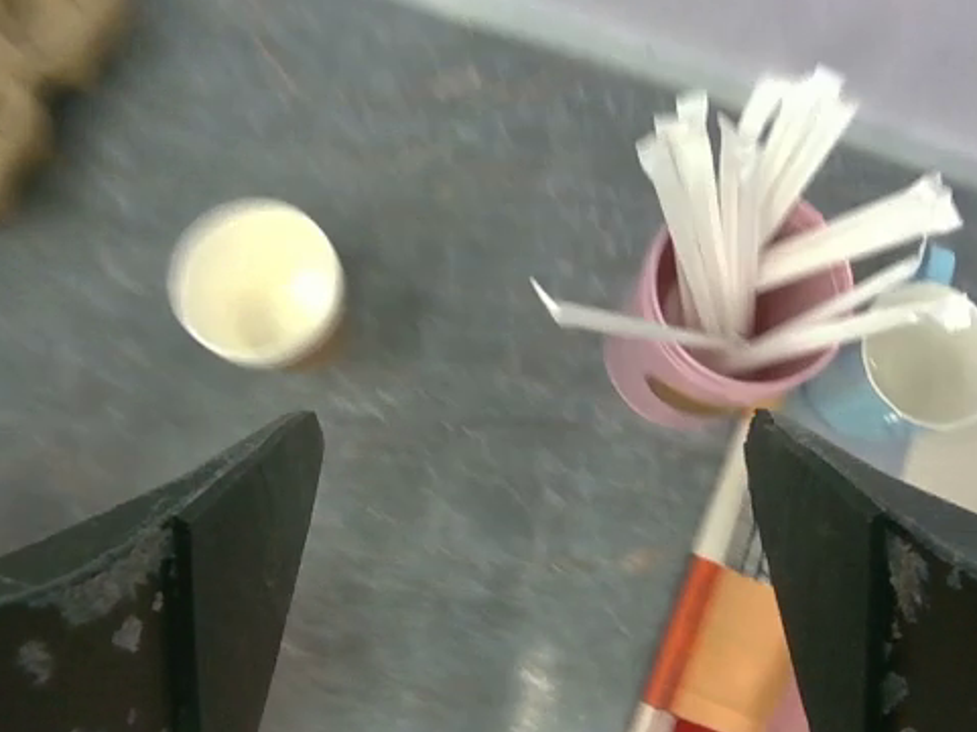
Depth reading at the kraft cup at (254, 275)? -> Somewhere near 454 mm.
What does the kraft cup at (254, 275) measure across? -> roughly 94 mm
